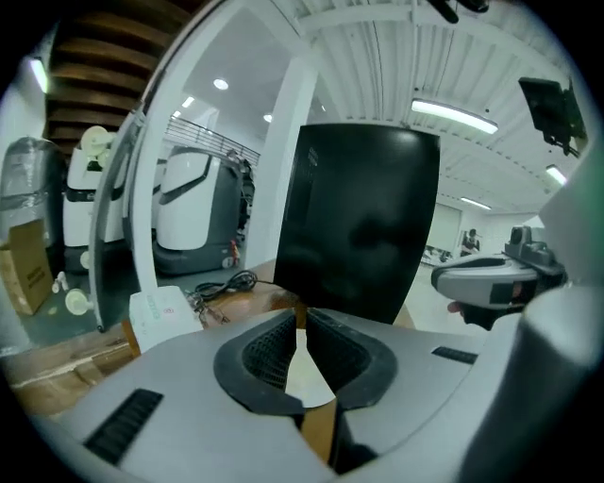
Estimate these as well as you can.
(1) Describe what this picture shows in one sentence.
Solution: A fisheye view over a gray robot gripper with black fingers shows a large black panel ahead, with big white and gray machines to the left and another robot gripper to the right in a bright room.
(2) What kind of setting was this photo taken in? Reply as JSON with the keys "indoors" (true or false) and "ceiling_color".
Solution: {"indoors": true, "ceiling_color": "white"}
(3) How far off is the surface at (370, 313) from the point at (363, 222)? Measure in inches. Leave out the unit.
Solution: 10.0
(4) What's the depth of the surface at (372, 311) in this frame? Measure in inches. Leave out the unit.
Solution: 13.8
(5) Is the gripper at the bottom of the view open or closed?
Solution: The gripper looks nearly closed, with its fingertips close together.
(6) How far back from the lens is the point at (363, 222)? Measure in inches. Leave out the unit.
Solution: 13.4
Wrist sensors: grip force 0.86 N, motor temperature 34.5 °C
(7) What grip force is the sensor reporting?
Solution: The reported grip force is 0.86 N.
